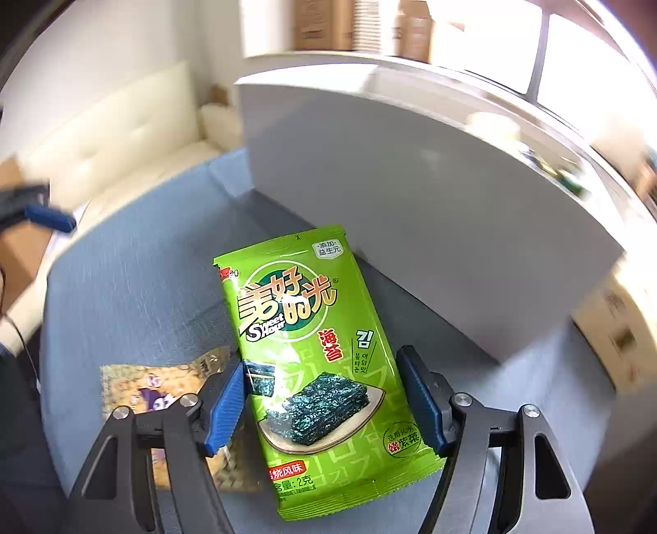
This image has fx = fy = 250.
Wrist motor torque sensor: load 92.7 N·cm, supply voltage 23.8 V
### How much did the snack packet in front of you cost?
I can't tell from the photo.

### Can you estimate how far the spot at pixel (164, 390) is from the green seaweed snack packet at pixel (311, 362) (cm)? Format: JSON
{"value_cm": 9.0}

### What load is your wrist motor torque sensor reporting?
It is reporting a load of 92.7 N·cm.

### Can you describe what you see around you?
A bright green snack packet lies between my gripper's blue-padded fingers, with a clear-and-gold packet partly hidden beside it on a blue-grey surface. A large white box or panel stands behind them. In the background there is a cream sofa, some cardboard boxes and bright windows.

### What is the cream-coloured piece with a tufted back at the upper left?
A sofa.

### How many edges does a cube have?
A cube has 12 edges.

